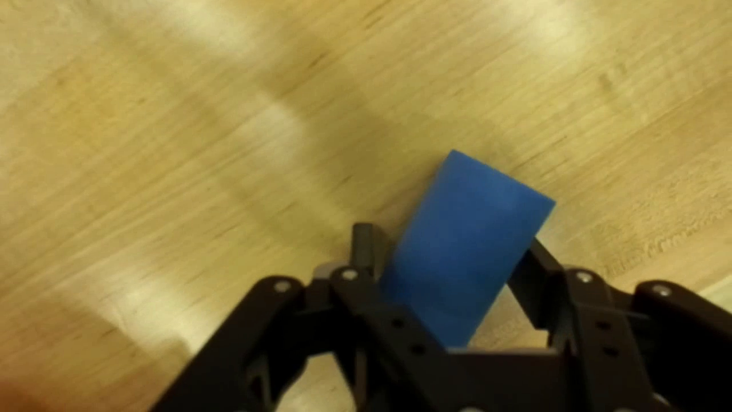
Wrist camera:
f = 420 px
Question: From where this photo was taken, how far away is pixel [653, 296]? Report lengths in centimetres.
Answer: 11.5 cm

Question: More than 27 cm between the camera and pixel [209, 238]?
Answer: no

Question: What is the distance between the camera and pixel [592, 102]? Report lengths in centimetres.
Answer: 15.7 cm

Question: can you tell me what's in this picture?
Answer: a black robot gripper is around a blue block above a light wooden surface.

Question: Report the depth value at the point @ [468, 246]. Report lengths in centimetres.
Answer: 13.6 cm

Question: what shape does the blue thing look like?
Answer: its visible face looks like a rectangle.

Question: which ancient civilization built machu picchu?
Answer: the inca built machu picchu in the 15th century.

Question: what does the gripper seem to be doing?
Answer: grasping a blue block

